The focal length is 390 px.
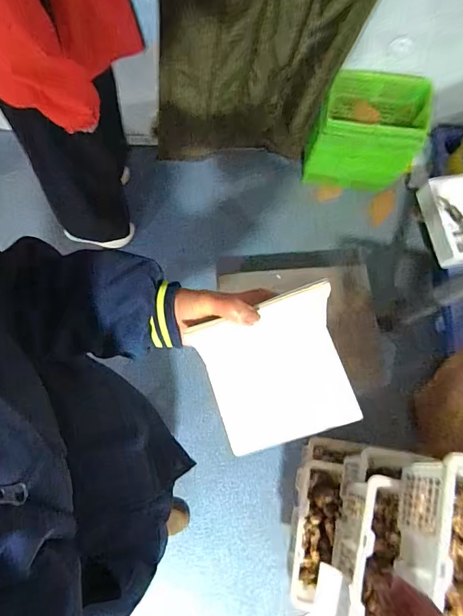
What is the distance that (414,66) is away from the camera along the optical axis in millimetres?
1398

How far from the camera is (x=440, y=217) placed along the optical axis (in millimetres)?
1512

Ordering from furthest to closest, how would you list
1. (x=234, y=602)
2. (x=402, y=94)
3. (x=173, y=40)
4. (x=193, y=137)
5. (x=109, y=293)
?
(x=193, y=137) → (x=402, y=94) → (x=173, y=40) → (x=234, y=602) → (x=109, y=293)

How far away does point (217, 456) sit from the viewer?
1.284 m

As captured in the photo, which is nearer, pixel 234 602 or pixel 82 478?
pixel 82 478

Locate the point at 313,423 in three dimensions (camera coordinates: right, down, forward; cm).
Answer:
(8.6, 13.0, 44.1)

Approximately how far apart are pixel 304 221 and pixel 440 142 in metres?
0.547

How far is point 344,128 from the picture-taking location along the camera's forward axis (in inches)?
54.05

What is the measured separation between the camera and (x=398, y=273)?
1.540 meters

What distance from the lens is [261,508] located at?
1.251 metres

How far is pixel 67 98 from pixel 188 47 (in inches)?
26.30

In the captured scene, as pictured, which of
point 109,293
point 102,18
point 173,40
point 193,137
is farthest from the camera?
point 193,137

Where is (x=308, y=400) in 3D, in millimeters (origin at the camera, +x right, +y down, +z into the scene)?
(80, 106, 444)

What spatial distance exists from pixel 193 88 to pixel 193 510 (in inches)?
55.90

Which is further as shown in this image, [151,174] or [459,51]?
[151,174]

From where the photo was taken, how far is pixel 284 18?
1.178m

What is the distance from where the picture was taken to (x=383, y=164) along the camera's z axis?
58.17 inches

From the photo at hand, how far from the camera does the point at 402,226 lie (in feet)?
5.183

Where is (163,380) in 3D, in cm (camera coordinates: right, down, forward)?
(-24.1, 25.4, 130.1)

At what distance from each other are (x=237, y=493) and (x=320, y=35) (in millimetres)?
1409

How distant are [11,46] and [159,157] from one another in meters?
1.069

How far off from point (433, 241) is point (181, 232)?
2.983 ft

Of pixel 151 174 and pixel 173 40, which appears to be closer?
pixel 173 40
